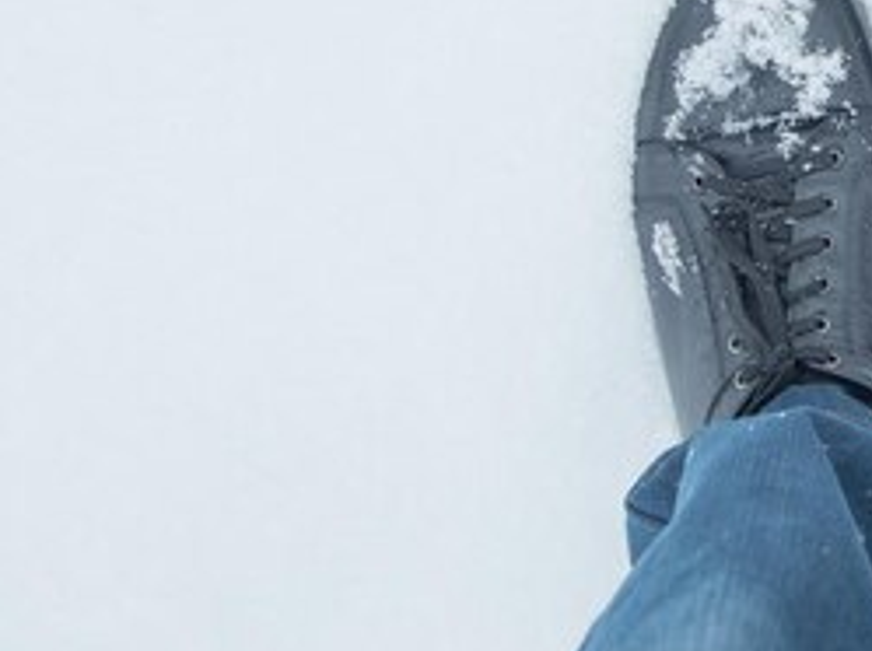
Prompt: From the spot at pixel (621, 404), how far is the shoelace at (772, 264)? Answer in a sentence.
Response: My estimate is 9.5 centimeters.

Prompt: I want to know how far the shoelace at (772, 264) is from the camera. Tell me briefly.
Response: Close to 77.0 centimeters.

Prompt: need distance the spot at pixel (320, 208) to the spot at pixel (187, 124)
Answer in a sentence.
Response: I get 6.6 centimeters.

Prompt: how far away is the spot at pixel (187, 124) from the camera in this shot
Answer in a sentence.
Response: The depth is 80.8 centimeters.

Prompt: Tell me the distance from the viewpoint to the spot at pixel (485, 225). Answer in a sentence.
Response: The depth is 80.0 centimeters.

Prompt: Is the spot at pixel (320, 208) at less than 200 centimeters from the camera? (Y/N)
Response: Y

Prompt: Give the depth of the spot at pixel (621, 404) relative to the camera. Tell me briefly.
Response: 81.5 centimeters or so.

